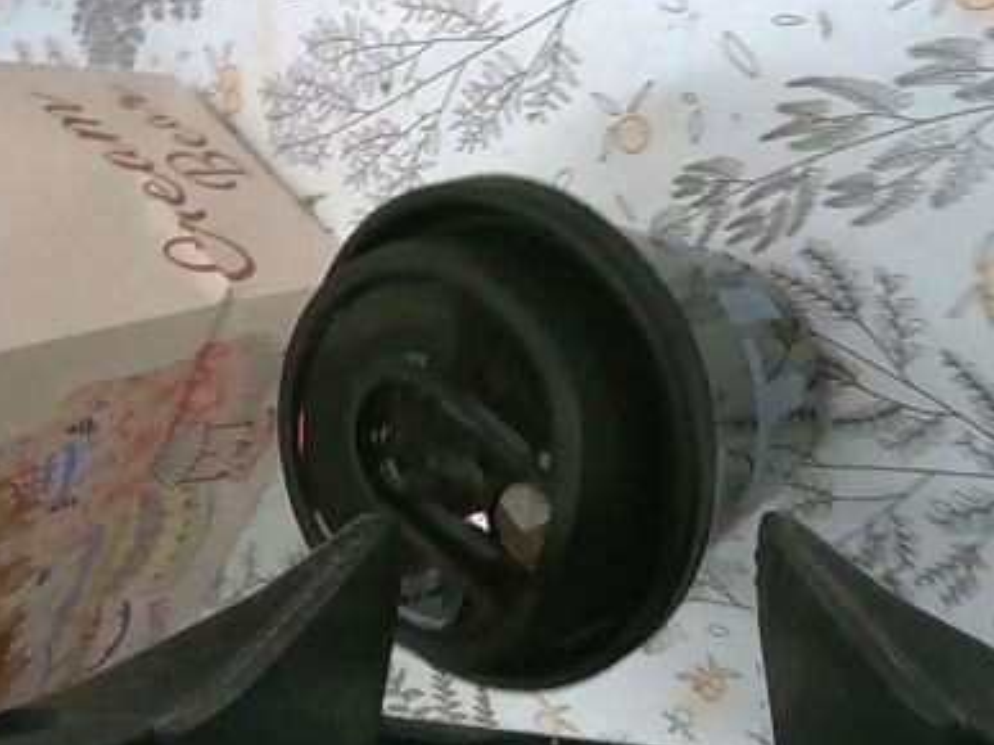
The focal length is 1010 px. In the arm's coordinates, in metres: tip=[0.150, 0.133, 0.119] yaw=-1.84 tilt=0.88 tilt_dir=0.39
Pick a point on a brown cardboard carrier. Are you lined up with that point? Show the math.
Brown cardboard carrier: pixel (39, 283)
Where the gripper would land if lowered vertically: (577, 541)
Offset right in the picture: about -0.160 m
Offset up in the picture: about 0.030 m
Picture right, in the arm's axes = (cos(yaw), sin(yaw)) = (cos(-1.84), sin(-1.84)) = (-0.266, -0.964)
Picture up, in the arm's axes = (-sin(yaw), cos(yaw)) = (0.964, -0.266)
Move = offset right * picture right + offset up * picture up = -0.160 * (-0.266, -0.964) + 0.030 * (0.964, -0.266) = (0.071, 0.146) m
Target = tip + move = (0.150, 0.133) + (0.071, 0.146) = (0.221, 0.279) m
Distance to move = sqrt(0.071^2 + 0.146^2) = 0.162 m
Lined up (within 0.02 m)? 0.162 >= 0.02, so no
